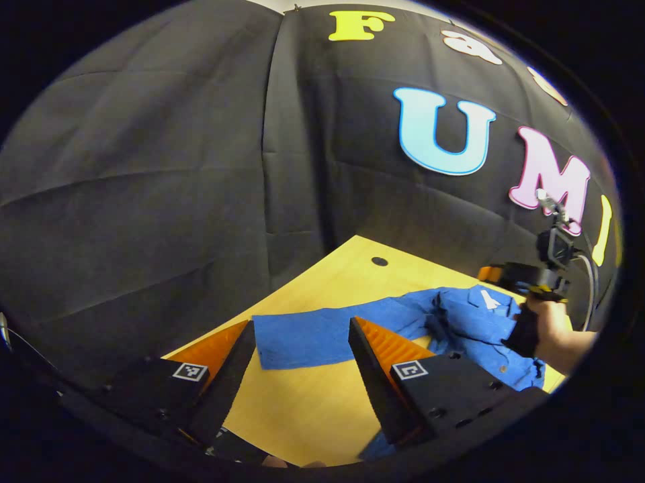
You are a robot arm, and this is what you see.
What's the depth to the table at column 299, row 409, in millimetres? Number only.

192

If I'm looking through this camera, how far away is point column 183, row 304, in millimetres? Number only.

591

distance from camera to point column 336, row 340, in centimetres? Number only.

32.2

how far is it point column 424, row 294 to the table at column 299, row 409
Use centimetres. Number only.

38.7

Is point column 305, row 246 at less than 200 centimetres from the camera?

yes

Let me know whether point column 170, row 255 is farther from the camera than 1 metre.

no

